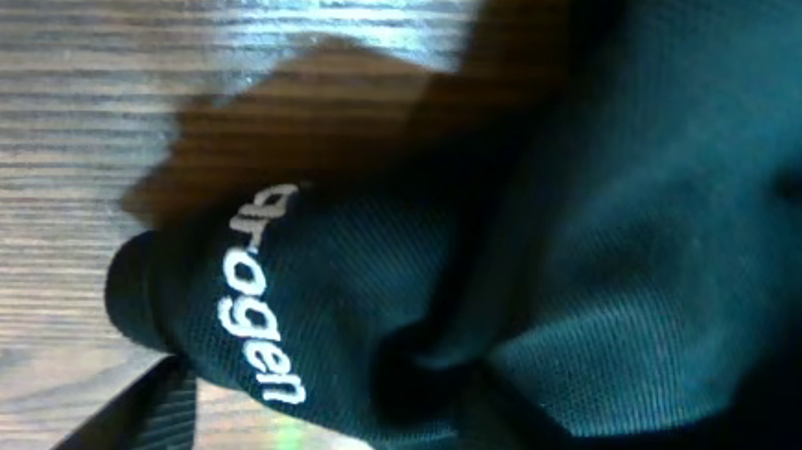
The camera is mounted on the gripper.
> How much must you move, and which ways, to put your fingers on the small white logo?
1.2 centimeters left, 1.6 centimeters up and 0.1 centimeters back, relative to the hand.
> What lateral offset separates the black fabric located at x=638, y=255 from the gripper's fingertips?
Looks like 4.2 centimeters right.
> In the eye-in-hand camera, how far vertically is the black fabric located at x=638, y=255 from the gripper's approach line?
Roughly 2.8 centimeters up.
